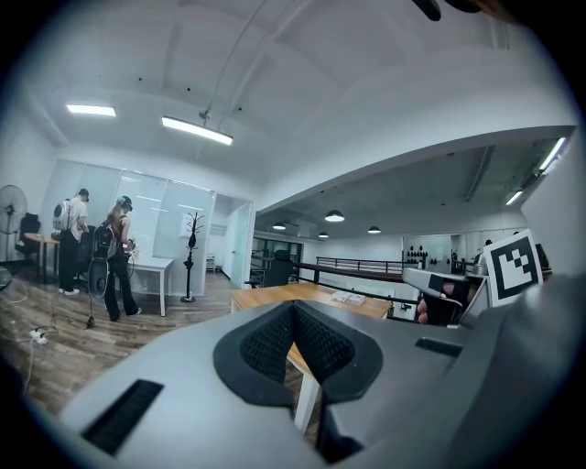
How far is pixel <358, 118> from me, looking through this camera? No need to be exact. 168 cm.
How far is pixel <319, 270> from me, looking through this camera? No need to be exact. 191 cm.
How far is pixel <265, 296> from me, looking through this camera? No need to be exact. 115 cm.
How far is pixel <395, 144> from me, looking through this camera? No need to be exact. 124 cm.
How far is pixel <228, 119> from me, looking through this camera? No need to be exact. 248 cm.
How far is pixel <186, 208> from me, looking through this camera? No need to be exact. 280 cm.
